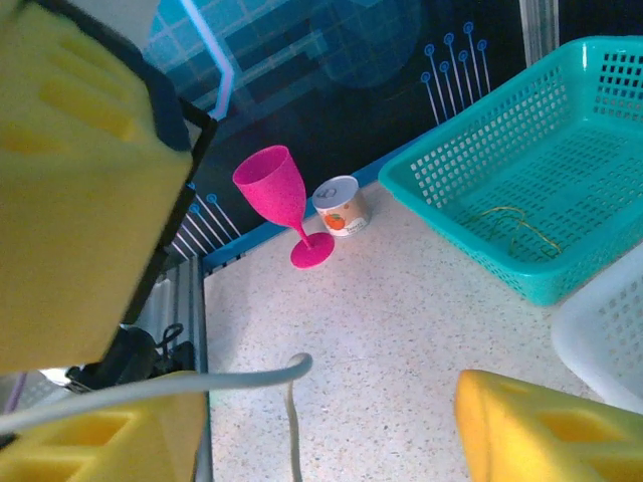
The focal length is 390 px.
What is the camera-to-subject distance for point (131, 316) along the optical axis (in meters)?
0.107

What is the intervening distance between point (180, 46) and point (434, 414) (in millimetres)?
572

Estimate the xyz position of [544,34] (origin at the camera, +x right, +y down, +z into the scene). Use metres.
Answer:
(0.378, -0.360, 0.665)

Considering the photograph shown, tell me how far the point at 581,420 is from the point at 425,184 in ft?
1.556

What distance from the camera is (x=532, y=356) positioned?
367 millimetres

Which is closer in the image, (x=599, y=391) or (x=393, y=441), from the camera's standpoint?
(x=599, y=391)

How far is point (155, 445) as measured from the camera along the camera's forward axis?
0.067 metres

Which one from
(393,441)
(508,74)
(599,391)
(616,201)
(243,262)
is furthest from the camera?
(508,74)

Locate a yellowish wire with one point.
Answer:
[543, 238]

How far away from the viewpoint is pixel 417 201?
425mm

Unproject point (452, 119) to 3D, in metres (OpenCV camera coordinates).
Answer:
(0.169, -0.163, 0.510)

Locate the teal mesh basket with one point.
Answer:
[472, 171]

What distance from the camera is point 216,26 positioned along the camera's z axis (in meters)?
0.554

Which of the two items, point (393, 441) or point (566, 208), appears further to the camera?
point (566, 208)

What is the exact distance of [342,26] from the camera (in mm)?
597

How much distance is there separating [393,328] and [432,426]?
0.118m

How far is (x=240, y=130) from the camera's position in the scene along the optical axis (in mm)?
645

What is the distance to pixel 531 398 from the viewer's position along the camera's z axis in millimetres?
75

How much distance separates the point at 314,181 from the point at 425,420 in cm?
47.7
